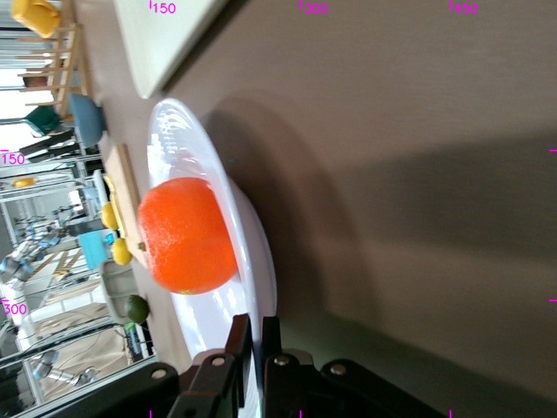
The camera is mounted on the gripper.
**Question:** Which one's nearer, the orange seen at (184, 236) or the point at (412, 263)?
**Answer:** point at (412, 263)

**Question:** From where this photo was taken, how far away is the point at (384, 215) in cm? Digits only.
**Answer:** 12.0

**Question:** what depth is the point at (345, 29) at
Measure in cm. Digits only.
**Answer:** 11.5

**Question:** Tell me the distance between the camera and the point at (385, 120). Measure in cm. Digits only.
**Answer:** 11.0

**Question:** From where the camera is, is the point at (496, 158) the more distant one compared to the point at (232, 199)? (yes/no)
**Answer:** No.

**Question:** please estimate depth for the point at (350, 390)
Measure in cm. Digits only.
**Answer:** 10.0

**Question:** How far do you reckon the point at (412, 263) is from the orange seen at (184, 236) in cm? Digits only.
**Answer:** 11.6

